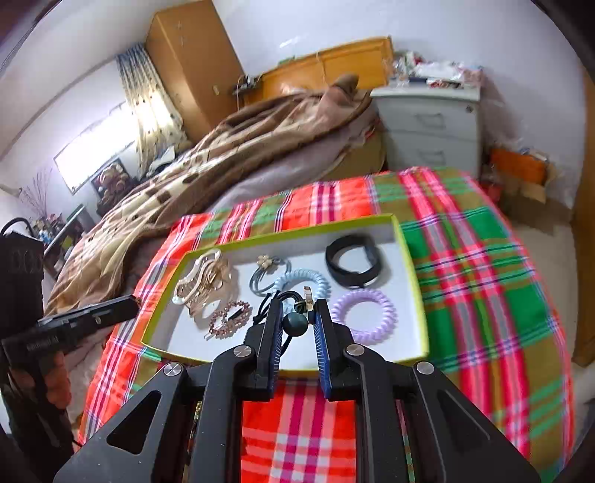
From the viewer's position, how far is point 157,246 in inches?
20.54

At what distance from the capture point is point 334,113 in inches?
28.13

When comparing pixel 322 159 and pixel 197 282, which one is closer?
pixel 197 282

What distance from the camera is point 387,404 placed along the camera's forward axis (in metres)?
0.051

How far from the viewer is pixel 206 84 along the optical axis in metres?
1.520

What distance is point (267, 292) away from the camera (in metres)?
0.236

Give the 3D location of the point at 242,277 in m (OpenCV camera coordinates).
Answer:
(-0.066, 0.035, 0.274)

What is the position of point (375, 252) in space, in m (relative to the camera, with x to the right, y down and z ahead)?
(0.077, 0.003, 0.212)

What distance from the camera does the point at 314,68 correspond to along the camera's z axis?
1.111 metres

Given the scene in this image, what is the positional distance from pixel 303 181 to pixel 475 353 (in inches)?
24.38

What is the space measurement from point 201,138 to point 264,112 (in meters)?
1.150

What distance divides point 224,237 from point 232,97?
197.8 centimetres

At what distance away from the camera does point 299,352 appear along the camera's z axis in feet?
0.599

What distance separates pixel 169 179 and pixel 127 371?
1005 mm

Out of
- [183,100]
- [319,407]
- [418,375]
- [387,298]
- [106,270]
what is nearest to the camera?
[418,375]

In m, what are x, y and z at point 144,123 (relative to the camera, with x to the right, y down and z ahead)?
(-1.658, -1.380, 1.817)

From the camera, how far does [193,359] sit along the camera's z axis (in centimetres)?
17.9

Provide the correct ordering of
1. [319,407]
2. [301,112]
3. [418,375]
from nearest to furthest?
[418,375] → [319,407] → [301,112]

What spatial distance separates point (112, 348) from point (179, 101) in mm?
2445

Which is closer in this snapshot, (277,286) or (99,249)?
(277,286)

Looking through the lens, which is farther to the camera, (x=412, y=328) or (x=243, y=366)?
(x=412, y=328)

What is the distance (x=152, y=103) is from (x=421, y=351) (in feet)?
9.460

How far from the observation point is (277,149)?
24.15 inches
